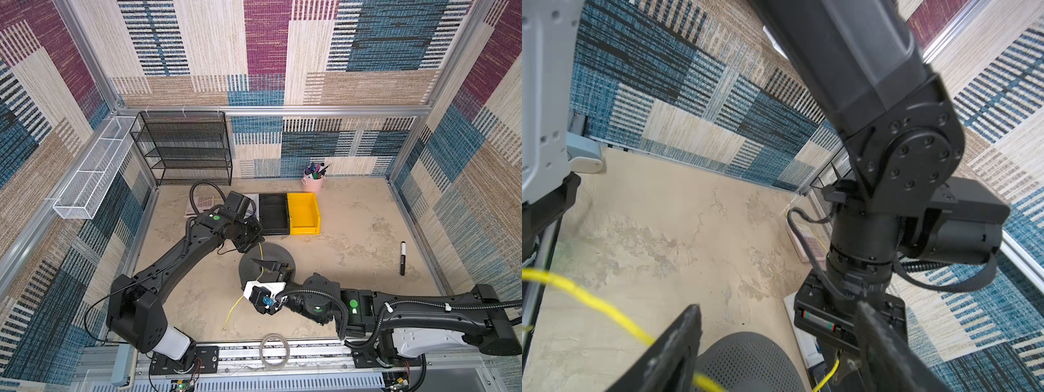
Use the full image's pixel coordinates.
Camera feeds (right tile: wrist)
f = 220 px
Estimate depth: the spot at pixel (545,74). Answer in cm. -> The camera is 13.4 cm from the spot at pixel (545,74).
Estimate depth: the spot at pixel (679,252). Answer in cm. -> About 41.7 cm.
I'm wondering how far the spot at pixel (580,335) is from the spot at pixel (762,13). Answer in cm. -> Somewhere around 38.3 cm.
Estimate how far from the lens the spot at pixel (762,13) is. Answer in cm. -> 10.4 cm or so.
What distance separates the spot at pixel (580,335) from the camera in cm? -> 27.1 cm from the camera.
